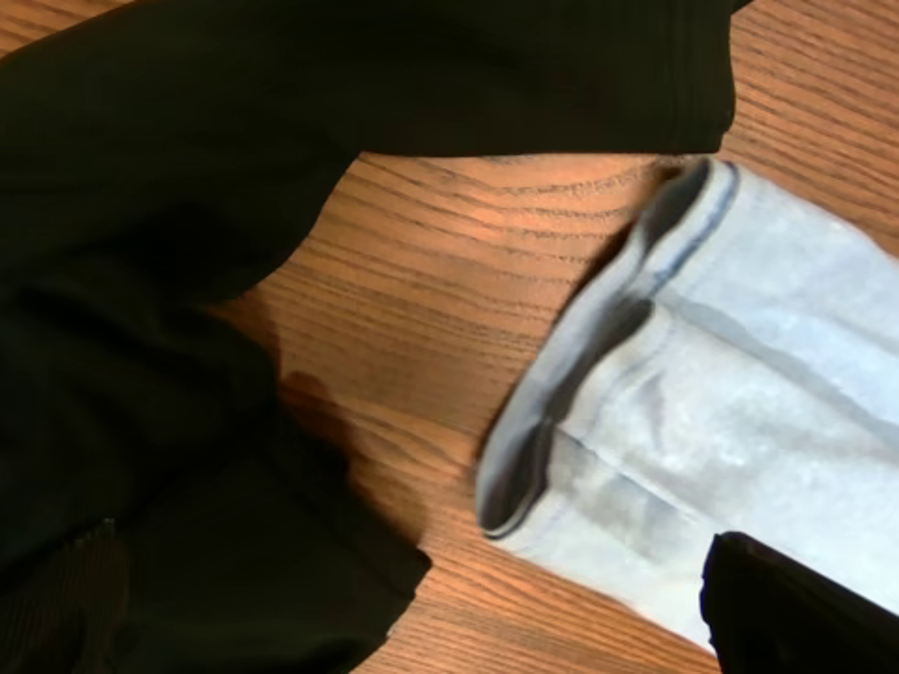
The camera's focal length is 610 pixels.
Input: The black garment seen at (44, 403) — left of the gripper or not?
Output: Yes.
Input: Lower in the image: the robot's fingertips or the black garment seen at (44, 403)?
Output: In the image, the robot's fingertips appear lower than the black garment seen at (44, 403).
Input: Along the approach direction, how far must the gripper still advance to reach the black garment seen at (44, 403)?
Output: 11.0 centimeters along the approach axis.
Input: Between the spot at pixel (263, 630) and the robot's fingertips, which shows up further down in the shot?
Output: The spot at pixel (263, 630) is further down in the shot.
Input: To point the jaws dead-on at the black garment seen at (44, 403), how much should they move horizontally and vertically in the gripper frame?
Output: It's 13.1 centimeters to the left and 4.2 centimeters down.
